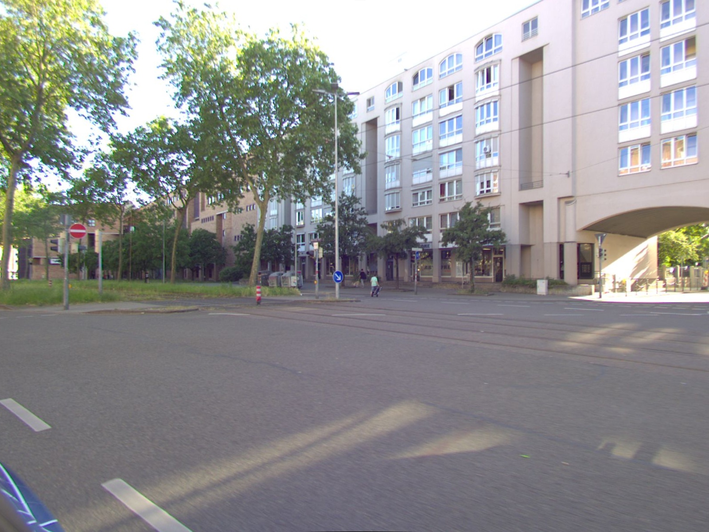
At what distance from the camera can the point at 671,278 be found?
41281 millimetres

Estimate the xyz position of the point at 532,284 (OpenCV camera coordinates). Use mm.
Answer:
(12326, 1264, 30295)

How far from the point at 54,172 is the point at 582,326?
29.9m

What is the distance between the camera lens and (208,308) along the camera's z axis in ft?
58.1

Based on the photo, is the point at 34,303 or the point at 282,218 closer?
the point at 34,303

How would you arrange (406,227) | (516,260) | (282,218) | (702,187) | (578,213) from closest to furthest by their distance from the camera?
(702,187) → (578,213) → (516,260) → (406,227) → (282,218)

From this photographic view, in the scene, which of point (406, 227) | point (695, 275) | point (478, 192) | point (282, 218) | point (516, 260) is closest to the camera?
point (516, 260)

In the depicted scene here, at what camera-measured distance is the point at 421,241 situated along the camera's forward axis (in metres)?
40.8

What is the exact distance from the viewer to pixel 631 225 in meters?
32.5

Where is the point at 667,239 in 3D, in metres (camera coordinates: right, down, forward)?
(28.92, -2.41, 40.25)

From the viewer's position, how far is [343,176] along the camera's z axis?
164 ft

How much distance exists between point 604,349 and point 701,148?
76.4ft

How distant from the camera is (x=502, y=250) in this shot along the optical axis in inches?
1432

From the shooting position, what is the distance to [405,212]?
42.2 meters

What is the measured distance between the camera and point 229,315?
14.2 metres

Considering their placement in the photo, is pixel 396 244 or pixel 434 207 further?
pixel 434 207

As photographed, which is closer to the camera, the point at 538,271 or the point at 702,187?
the point at 702,187

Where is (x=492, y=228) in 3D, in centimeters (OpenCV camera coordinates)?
(1091, -285, 3461)

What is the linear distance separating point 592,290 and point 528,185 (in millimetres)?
9301

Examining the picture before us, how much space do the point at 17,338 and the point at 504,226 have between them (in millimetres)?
30768

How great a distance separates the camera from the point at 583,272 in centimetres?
3134

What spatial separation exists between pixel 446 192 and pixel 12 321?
31.8 metres

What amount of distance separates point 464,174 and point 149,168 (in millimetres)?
26591
